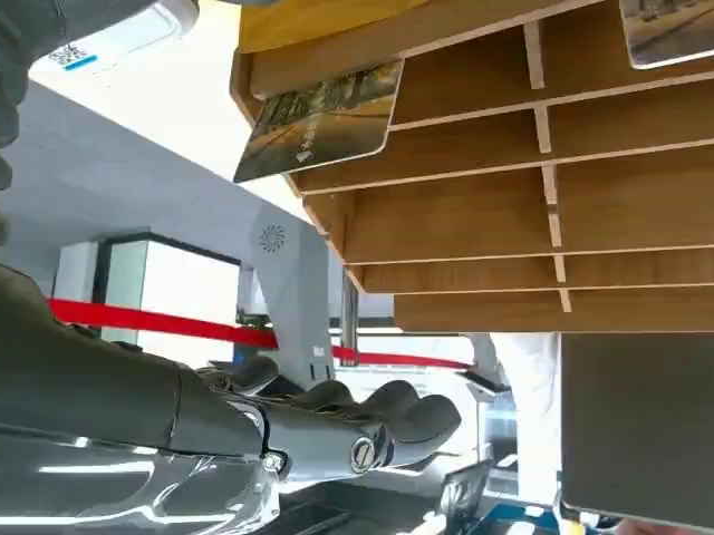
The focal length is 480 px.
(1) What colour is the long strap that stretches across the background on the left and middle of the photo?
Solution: Bright red
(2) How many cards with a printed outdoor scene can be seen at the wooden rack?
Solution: There are two cards.
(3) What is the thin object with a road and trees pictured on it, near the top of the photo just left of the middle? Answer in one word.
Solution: Card
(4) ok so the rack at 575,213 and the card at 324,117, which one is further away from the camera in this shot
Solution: rack
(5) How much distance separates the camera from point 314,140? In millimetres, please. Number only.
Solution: 153
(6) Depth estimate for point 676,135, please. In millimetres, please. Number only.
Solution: 160
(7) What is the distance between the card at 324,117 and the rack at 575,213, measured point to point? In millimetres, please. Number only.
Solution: 119
